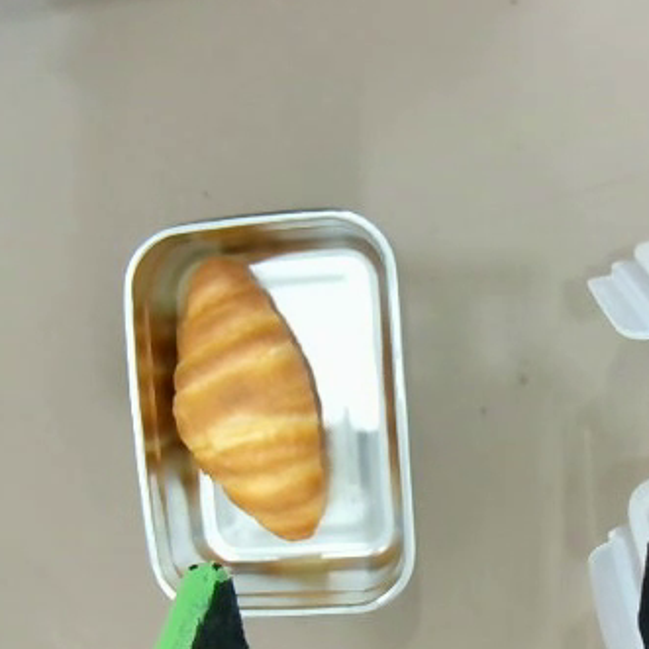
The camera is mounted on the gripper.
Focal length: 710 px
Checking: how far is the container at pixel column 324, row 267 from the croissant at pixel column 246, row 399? Approx. 8.5 centimeters
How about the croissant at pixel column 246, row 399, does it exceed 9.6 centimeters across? No
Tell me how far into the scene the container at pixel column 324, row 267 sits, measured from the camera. Approx. 36.3 centimeters
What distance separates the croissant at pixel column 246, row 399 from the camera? Approx. 32.3 centimeters
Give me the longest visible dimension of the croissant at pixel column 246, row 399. Approx. 13.1 centimeters
